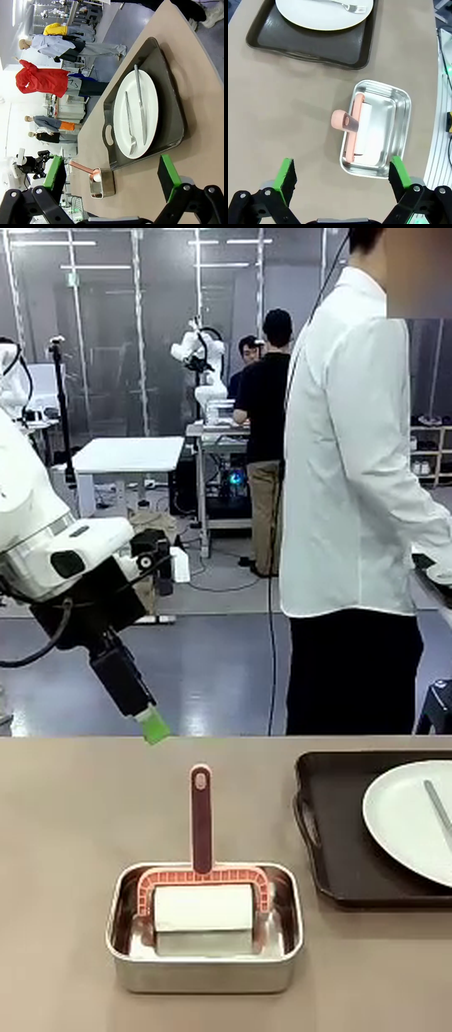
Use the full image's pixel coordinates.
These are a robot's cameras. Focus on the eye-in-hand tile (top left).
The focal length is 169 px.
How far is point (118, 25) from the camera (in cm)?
292.4
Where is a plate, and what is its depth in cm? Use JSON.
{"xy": [152, 107], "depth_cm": 41.6}
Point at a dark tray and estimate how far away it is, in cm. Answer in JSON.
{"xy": [170, 114], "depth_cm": 37.2}
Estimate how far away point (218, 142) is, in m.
0.251
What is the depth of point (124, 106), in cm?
56.8
